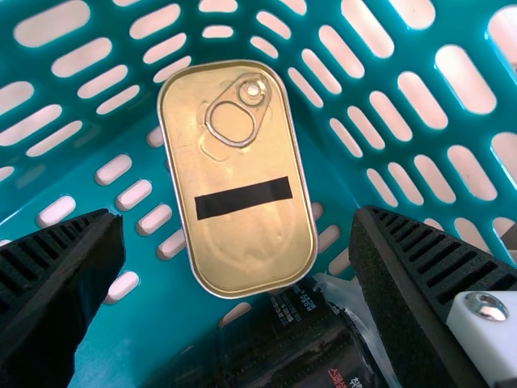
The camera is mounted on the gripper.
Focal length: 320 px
Question: how wide would u say the gold tin is
(1) 5.7cm (2) 3.1cm (3) 10.4cm
Answer: 1

Question: How long is the gold tin in reality?
(1) 106.9cm (2) 48.9cm (3) 10.2cm (4) 22.4cm
Answer: 3

